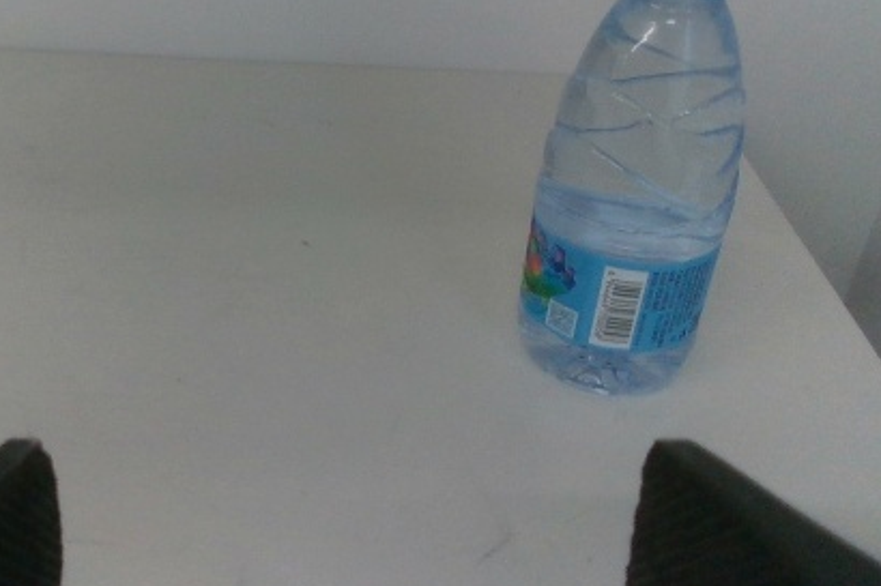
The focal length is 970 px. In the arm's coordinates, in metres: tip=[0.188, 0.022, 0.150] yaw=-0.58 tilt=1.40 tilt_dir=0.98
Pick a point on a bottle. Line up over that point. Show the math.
Bottle: at (641, 147)
Going straight down, the gripper lands: below the image
Offset right in the image ≈ 0.104 m
Offset up in the image ≈ 0.201 m
Image right, in the arm's axes = (cos(yaw), sin(yaw)) = (cos(-0.58), sin(-0.58)) = (0.836, -0.548)
Image up, in the arm's axes = (-sin(yaw), cos(yaw)) = (0.548, 0.836)
Move = offset right * image right + offset up * image up = 0.104 * (0.836, -0.548) + 0.201 * (0.548, 0.836) = (0.197, 0.111) m
Target = tip + move = (0.188, 0.022) + (0.197, 0.111) = (0.385, 0.133) m
Distance to move = sqrt(0.197^2 + 0.111^2) = 0.226 m
Lined up before moving (within 0.02 m)? 0.226 >= 0.02, so no
